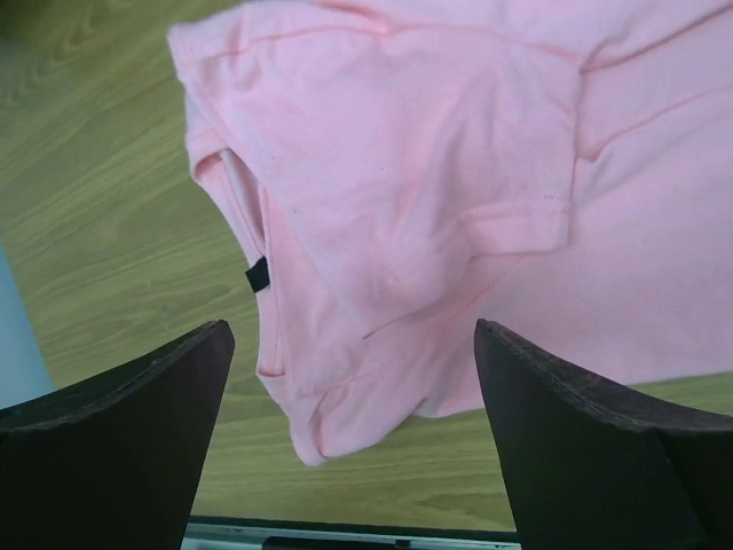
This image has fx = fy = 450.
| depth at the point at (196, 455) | 12.3 centimeters |
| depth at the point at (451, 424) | 25.5 centimeters |
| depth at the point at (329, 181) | 25.5 centimeters |
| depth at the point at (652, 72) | 18.3 centimeters |
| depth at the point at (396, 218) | 23.7 centimeters |
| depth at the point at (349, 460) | 29.2 centimeters |
